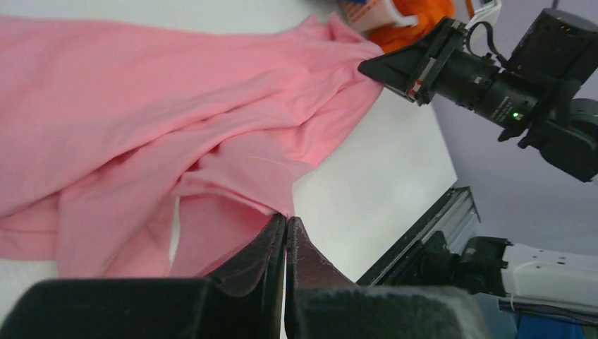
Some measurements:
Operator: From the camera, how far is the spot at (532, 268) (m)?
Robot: Around 0.418 m
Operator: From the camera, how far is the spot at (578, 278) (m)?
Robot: Around 0.384 m
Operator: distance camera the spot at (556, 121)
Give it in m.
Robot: Around 0.308 m
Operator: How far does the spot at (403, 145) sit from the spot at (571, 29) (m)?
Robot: Around 0.344 m
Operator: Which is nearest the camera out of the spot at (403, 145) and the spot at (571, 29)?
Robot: The spot at (571, 29)
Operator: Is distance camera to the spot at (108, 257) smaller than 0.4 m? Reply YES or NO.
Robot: YES
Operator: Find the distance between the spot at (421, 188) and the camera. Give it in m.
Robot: Around 0.627 m
